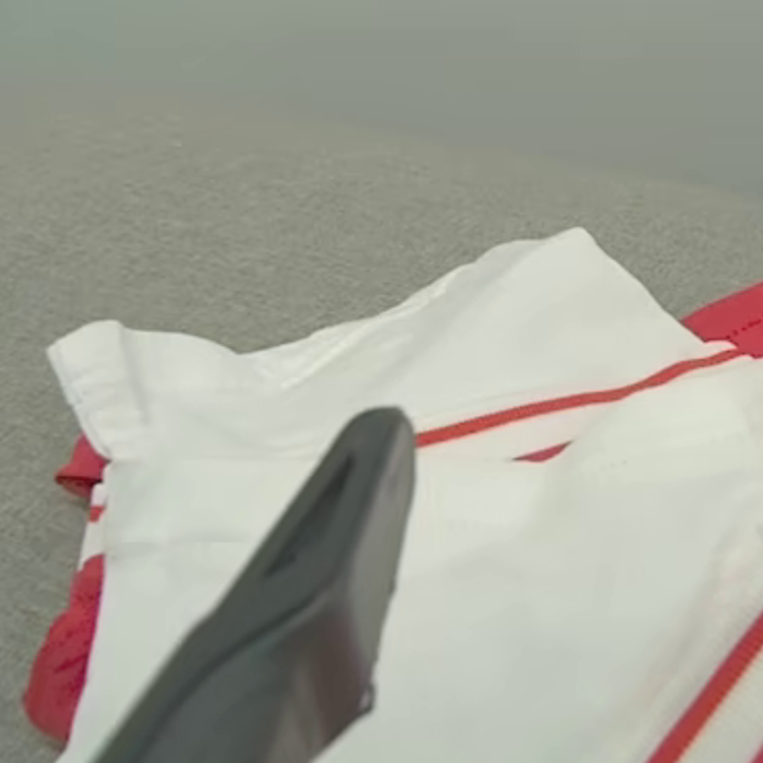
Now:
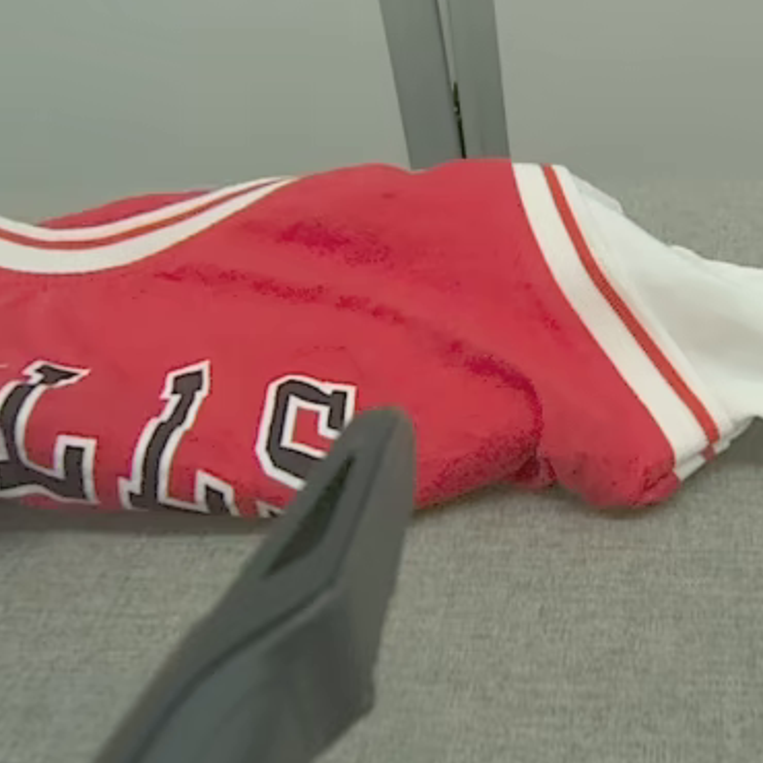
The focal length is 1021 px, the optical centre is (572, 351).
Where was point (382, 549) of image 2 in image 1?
on the gripper
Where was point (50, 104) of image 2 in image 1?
[444, 40]
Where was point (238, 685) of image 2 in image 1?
on the gripper
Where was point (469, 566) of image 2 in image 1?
out of view
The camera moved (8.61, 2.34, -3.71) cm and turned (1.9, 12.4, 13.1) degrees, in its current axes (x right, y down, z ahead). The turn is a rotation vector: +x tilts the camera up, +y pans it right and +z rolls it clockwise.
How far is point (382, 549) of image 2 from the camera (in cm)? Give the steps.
Match in image 1: it moves with the camera, so can't triangulate
Depth: about 9.4 cm
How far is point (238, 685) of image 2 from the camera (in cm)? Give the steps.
Match in image 1: it moves with the camera, so can't triangulate
Depth: about 7.4 cm
